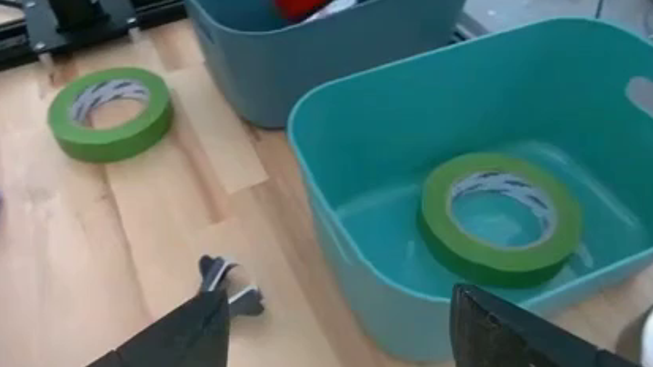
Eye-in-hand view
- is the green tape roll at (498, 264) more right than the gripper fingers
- Yes.
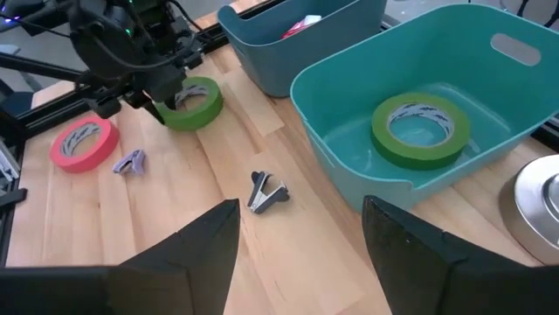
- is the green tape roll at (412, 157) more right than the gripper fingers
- Yes.
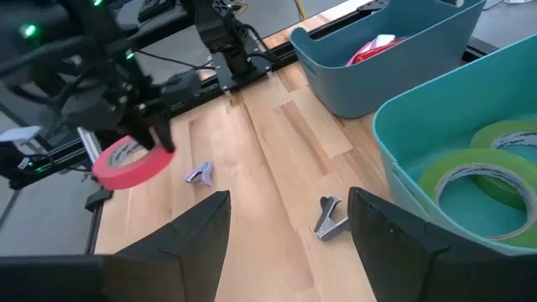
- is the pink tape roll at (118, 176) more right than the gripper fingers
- No.
